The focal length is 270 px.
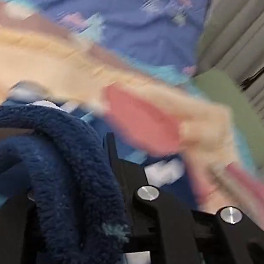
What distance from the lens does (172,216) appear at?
7.9 centimetres

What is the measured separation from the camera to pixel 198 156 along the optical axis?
28.63 inches

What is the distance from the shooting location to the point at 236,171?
26.02 inches

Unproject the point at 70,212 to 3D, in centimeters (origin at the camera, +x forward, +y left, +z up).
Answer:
(7.6, 1.7, -2.4)

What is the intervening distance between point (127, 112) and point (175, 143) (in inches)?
5.35

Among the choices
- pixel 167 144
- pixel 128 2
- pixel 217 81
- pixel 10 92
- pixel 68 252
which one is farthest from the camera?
pixel 217 81

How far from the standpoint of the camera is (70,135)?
85mm

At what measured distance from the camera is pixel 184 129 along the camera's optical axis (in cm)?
68.9

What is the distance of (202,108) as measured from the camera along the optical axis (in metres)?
0.781

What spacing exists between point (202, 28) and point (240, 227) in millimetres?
1256

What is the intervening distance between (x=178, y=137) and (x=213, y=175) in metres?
0.149

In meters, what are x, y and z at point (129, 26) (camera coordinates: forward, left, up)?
(0.963, 0.003, 0.395)

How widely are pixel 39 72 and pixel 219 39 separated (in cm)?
127.2

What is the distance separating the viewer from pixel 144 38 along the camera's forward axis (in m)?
1.011

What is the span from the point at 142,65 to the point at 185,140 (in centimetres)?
41.7

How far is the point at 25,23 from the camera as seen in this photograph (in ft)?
1.665

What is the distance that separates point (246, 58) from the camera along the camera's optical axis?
1.317 metres

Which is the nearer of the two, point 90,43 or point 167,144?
point 167,144

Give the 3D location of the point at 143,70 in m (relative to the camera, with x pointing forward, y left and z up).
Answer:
(0.977, -0.045, 0.227)

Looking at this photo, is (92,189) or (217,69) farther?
(217,69)

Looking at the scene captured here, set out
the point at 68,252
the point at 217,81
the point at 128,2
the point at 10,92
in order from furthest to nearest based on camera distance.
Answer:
the point at 217,81
the point at 128,2
the point at 10,92
the point at 68,252

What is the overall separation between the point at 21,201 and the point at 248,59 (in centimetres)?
145.0

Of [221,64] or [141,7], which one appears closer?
[141,7]
